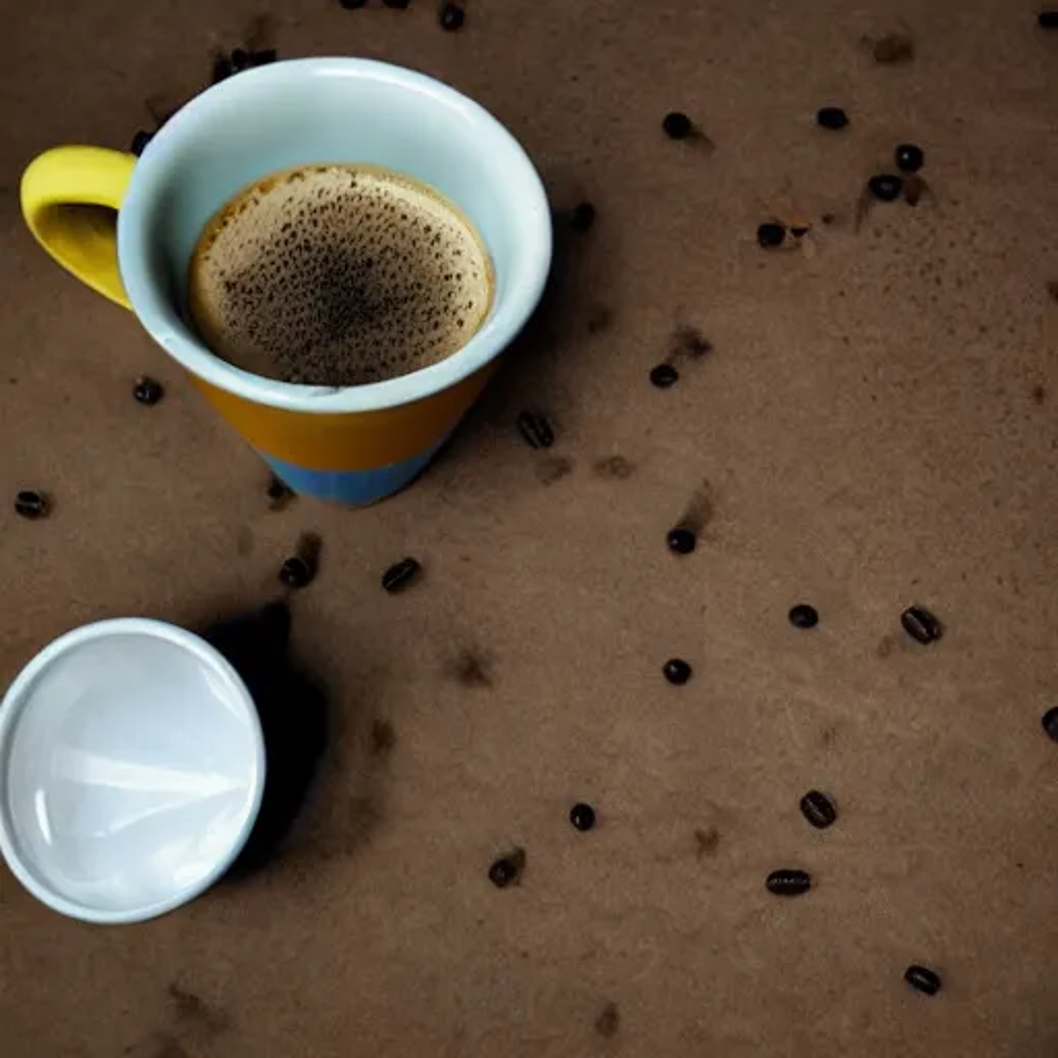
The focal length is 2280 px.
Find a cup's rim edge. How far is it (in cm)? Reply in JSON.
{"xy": [387, 387], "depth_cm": 46.6}
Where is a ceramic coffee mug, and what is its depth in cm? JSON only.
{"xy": [251, 145], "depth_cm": 50.0}
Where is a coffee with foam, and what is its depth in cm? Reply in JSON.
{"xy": [337, 277], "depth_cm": 51.4}
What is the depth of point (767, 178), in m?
0.591
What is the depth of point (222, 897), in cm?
54.5
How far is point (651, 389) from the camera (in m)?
0.575
